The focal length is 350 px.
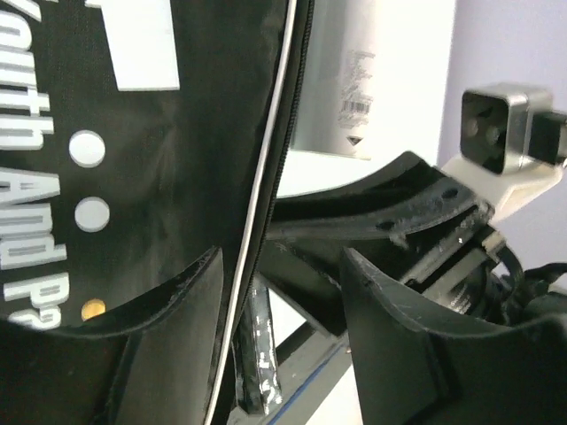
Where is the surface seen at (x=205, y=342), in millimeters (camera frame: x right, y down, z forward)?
(-26, 43, 115)

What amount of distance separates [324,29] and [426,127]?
430 mm

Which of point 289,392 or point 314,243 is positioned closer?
point 314,243

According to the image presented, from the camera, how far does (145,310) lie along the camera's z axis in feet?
0.270

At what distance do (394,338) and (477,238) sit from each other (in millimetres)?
112

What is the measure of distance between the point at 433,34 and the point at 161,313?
0.631 meters

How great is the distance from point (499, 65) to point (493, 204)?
2.017 feet

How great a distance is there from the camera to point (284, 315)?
341 millimetres

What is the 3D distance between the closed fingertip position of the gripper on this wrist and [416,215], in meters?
0.071

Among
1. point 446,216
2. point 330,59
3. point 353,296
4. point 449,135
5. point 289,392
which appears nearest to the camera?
point 353,296

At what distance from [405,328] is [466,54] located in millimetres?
745

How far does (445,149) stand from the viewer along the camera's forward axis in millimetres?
725

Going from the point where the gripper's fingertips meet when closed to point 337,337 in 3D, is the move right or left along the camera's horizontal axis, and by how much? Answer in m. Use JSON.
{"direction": "right", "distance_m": 0.028}

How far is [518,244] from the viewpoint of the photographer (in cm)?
69.9

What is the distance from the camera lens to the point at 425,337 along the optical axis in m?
0.061

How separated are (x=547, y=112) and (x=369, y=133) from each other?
0.118 m

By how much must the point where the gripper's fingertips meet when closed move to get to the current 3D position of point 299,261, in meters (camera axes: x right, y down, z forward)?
(0.009, 0.007, 0.026)

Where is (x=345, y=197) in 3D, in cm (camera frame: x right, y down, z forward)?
(3.4, -0.9, 19.6)

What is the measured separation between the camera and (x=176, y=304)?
87 mm

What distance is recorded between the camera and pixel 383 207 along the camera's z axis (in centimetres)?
18.8

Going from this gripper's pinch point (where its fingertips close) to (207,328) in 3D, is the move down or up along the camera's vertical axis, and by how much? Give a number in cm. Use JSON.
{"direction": "down", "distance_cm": 2.2}

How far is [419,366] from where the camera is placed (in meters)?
0.063

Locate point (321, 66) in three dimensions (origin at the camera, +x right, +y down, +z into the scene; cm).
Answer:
(2.7, -10.9, 25.8)

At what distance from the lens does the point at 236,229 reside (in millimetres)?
191

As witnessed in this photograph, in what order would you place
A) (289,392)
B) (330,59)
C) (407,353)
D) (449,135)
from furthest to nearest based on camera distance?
(449,135)
(289,392)
(330,59)
(407,353)

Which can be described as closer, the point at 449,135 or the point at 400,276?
the point at 400,276

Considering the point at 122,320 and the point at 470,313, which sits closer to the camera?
the point at 122,320
